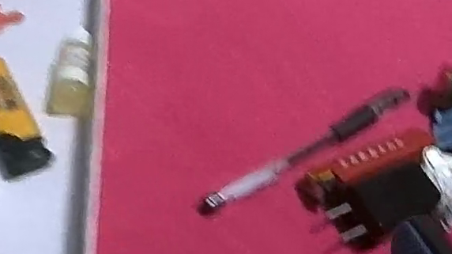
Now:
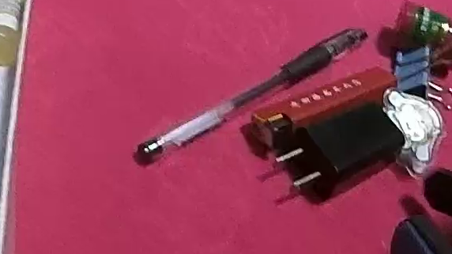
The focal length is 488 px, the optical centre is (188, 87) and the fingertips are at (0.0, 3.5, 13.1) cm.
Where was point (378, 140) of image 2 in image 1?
[416, 197]
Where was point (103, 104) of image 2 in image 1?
[168, 158]
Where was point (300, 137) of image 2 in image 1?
[348, 194]
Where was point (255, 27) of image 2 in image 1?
[306, 85]
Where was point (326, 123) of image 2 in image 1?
[371, 180]
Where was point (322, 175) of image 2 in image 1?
[367, 230]
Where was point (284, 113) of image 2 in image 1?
[334, 171]
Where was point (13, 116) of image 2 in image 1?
[89, 169]
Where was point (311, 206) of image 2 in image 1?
out of view
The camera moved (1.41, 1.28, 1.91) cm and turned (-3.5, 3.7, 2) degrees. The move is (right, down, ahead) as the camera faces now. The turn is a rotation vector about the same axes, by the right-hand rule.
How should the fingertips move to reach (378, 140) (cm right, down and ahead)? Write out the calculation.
Match in image 1: (416, 197)
Lens distortion: too large to triangulate
Depth ≈ 19.0 cm
Right of the camera ≈ 7.8 cm
Down from the camera ≈ 2.2 cm
From the fingertips = (right, down, depth) - fingertips = (7.8, 2.2, 19.0) - (0.0, 3.5, 13.1) = (7.8, -1.3, 5.9) cm
If I closed now, would that point be between the fingertips? no
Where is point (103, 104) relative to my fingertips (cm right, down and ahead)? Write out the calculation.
Match in image 1: (168, 158)
Lens distortion: small
Corrected for the turn = (168, 158) rotated by (3.5, -3.7, -2) degrees = (139, 129)
Shift in x = 139 - 103 = 36 px
Pixels from centre = 139 - 188 = -49 px
Depth = (focal length · move right - pixels from centre · move ahead) / shift = (488 · 1.41 - (-49) · 1.91) / 36 = (688.08 - (-93.59)) / 36 = 781.67 / 36 = 21.7 cm
Right of the camera = (x - centre x) · depth / focal length = (103 - 188) · 21.7 / 488 = -3.8 cm
Down from the camera = (y - centre y) · depth / focal length = (104 - 87) · 21.7 / 488 = 0.8 cm
From the fingertips = (right, down, depth) - fingertips = (-3.8, 0.8, 21.7) - (0.0, 3.5, 13.1) = (-3.8, -2.7, 8.6) cm
If I closed now, would that point be between the fingertips? no
